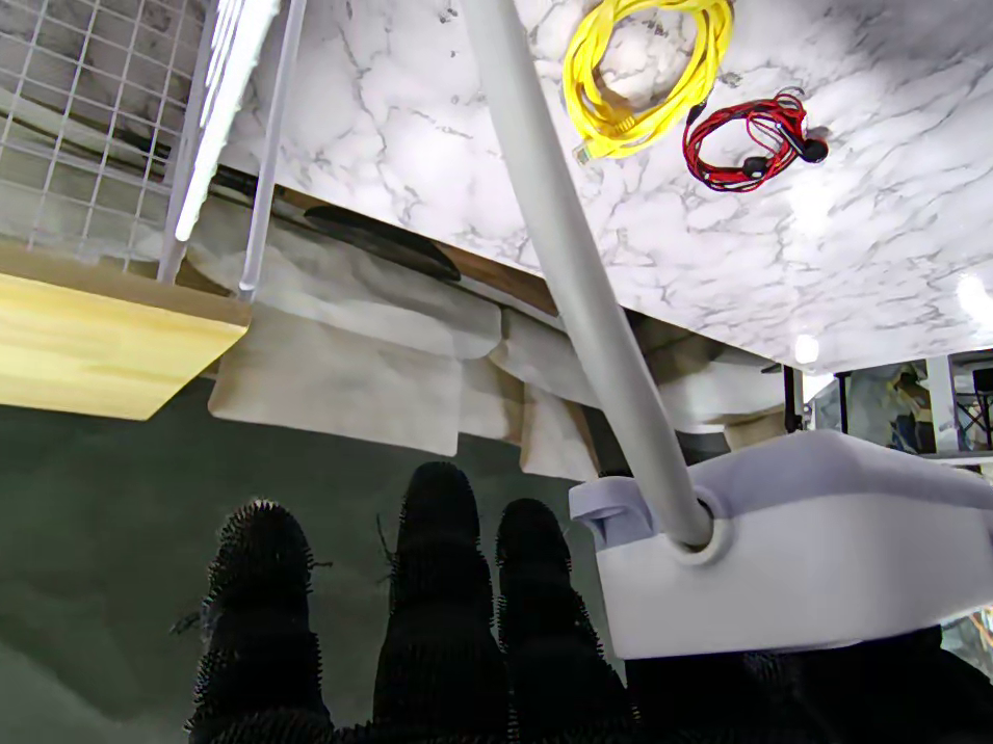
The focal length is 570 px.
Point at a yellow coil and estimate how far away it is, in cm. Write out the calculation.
Pixel: (618, 129)
Opposite edges: (564, 76), (715, 76)
Size in pixels = 715 - 564 = 151 px
Real size ≈ 7.5 cm
Distance from the camera = focal length * real size / size in pixels = 570 * 7.5 / 151 = 28.3 cm
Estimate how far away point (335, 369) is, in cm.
71.7
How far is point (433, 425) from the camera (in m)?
0.785
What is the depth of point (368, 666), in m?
0.639
